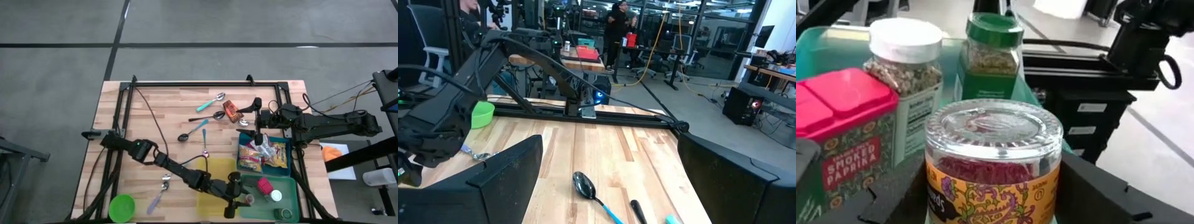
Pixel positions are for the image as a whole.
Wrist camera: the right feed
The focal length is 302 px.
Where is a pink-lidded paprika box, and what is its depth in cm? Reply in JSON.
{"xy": [831, 125], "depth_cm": 14.7}
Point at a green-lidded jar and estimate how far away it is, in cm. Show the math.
Pixel: (993, 53)
Endpoints: (959, 55), (1021, 57)
Span in the image = √((1021 - 959)² + (57 - 55)²) = 62 px
Actual span ≈ 5.0 cm
Distance = focal length × actual span / span in the image = 302 × 5.0 / 62 = 24.4 cm
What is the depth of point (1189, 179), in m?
1.535
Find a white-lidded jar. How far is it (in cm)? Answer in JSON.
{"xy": [905, 59], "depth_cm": 17.5}
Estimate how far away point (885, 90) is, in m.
0.174
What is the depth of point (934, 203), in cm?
9.0
